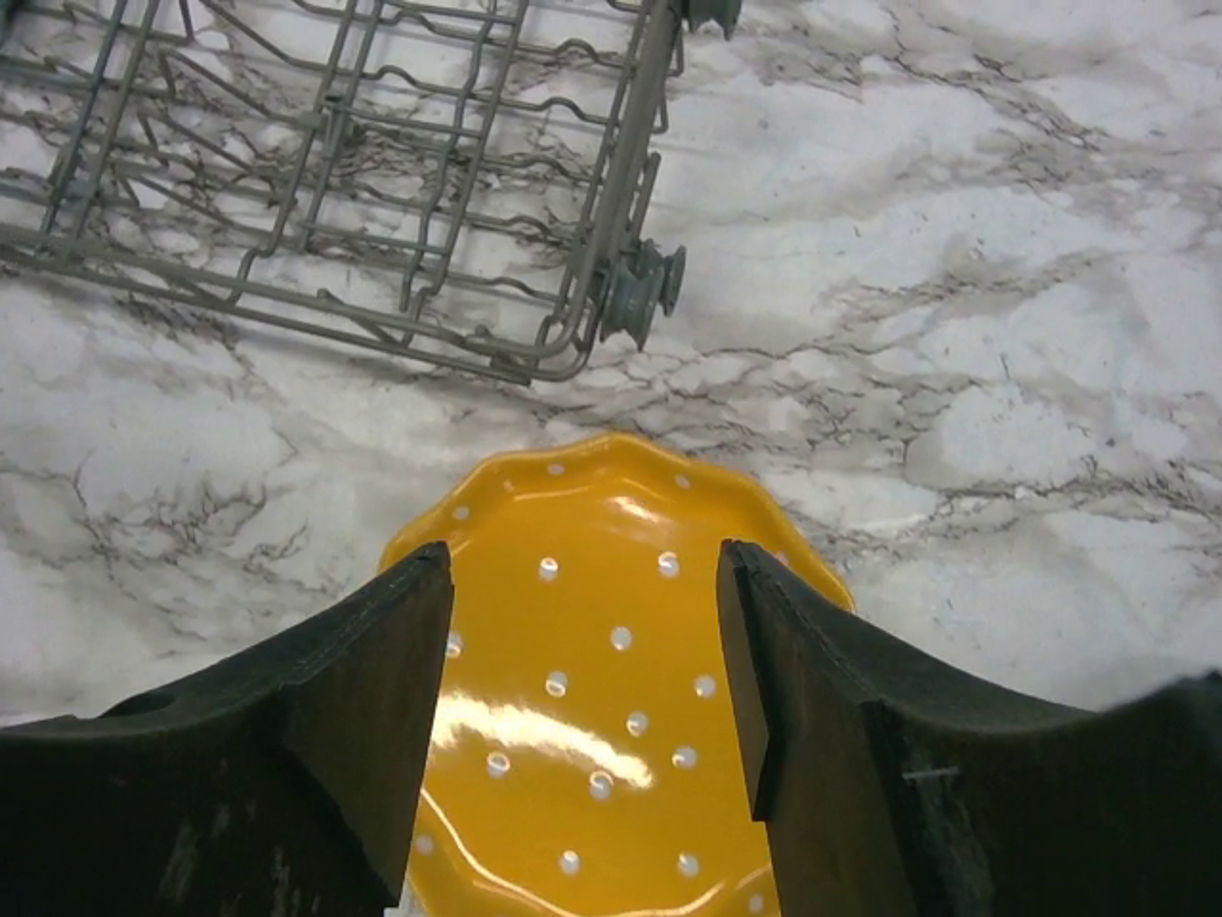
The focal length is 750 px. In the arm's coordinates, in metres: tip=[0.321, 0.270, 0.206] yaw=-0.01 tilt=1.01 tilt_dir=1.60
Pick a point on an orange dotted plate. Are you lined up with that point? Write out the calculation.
Orange dotted plate: pixel (583, 793)
Going straight down, the gripper lands at: (628, 565)
Offset right in the image ~ -0.019 m
Offset up in the image ~ -0.085 m
Image right, in the arm's axes = (cos(yaw), sin(yaw)) = (cos(-0.01), sin(-0.01)) = (1.000, -0.010)
Image up, in the arm's axes = (-sin(yaw), cos(yaw)) = (0.010, 1.000)
Move = offset right * image right + offset up * image up = -0.019 * (1.000, -0.010) + (-0.085) * (0.010, 1.000) = (-0.020, -0.085) m
Goal = tip + move = (0.321, 0.270) + (-0.020, -0.085) = (0.301, 0.185) m
Length of the move = sqrt((-0.020)**2 + (-0.085)**2) = 0.087 m
Lined up (within 0.02 m)? 0.087 >= 0.02, so no
